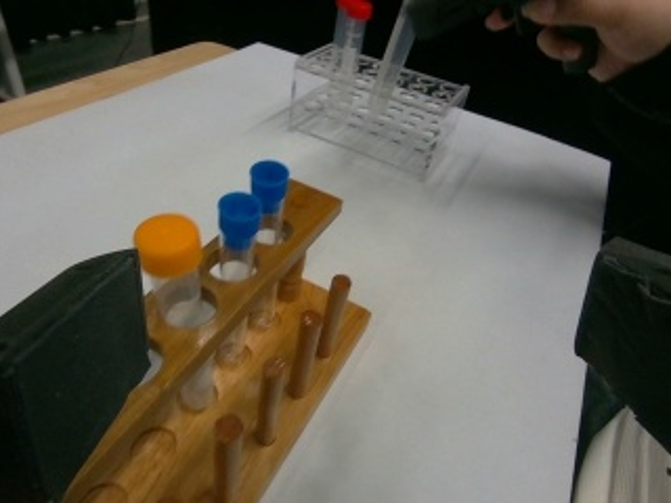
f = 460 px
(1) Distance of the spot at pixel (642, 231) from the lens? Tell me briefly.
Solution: Roughly 1374 millimetres from the viewpoint.
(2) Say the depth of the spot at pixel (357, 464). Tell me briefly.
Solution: Somewhere near 225 millimetres.
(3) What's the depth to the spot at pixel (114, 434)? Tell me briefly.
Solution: Approximately 135 millimetres.
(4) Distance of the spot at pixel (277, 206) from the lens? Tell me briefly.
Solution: 194 millimetres, roughly.
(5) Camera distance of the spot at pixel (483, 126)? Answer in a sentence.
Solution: I'd estimate 559 millimetres.
